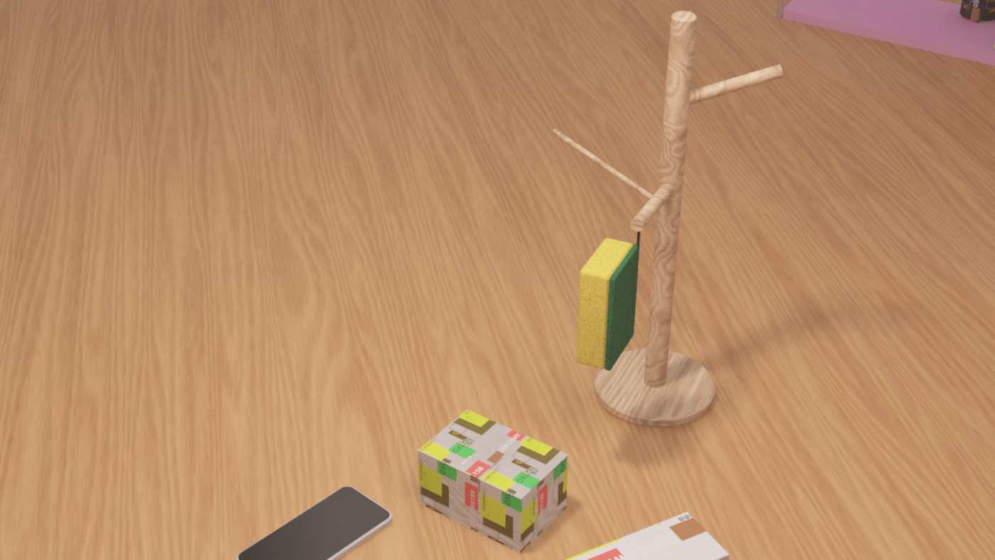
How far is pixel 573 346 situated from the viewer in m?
1.63

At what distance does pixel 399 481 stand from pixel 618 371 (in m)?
0.29

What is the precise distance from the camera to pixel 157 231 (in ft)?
6.08

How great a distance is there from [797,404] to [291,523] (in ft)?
1.88

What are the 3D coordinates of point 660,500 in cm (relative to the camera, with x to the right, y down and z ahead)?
(16.5, 22.3, 140.0)

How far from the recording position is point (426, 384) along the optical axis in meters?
1.56

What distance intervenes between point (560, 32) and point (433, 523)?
129.1 centimetres

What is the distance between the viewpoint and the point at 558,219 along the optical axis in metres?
1.89

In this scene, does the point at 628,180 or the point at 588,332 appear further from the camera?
the point at 628,180

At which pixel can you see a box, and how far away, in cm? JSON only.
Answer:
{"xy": [493, 480], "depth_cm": 131.9}

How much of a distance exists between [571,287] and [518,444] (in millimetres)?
412

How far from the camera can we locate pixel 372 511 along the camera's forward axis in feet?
4.50

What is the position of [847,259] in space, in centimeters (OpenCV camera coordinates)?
(45.5, -2.6, 180.0)

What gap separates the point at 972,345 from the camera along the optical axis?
1.64m

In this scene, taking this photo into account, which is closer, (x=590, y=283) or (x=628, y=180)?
(x=590, y=283)

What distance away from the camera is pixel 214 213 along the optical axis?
1896 millimetres

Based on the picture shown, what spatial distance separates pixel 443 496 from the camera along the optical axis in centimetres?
136.5
